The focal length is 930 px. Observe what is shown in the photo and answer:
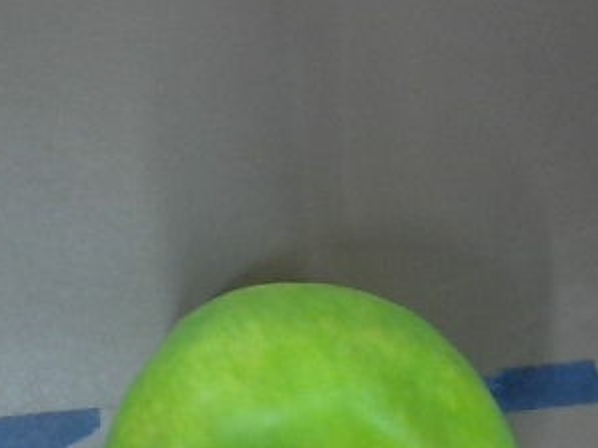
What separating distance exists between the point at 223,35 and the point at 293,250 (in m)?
0.047

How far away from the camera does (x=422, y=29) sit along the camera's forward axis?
0.648 feet

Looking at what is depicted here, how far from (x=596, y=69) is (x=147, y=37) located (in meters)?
0.092

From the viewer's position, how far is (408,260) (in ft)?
0.663

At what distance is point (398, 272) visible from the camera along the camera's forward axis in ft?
0.663

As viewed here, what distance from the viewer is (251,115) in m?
0.198

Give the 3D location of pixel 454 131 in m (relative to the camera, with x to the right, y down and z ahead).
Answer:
(0.032, -0.019, 0.200)

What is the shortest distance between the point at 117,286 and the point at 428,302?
6.7 cm

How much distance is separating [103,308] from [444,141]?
0.266ft

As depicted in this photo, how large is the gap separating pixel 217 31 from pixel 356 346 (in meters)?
0.077

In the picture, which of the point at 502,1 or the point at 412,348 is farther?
the point at 502,1

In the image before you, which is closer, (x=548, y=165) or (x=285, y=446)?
(x=285, y=446)

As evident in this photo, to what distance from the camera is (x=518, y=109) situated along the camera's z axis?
0.200 meters

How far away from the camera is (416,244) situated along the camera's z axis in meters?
0.202

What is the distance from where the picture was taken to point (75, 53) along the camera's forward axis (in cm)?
19.6

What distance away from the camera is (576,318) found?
204mm

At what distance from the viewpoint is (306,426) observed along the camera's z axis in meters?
0.148

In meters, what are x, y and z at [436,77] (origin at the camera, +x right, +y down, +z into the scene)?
(0.028, -0.030, 0.199)

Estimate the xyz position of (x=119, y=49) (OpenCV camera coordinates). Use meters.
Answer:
(-0.037, -0.036, 0.196)

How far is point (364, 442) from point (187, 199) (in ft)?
0.243
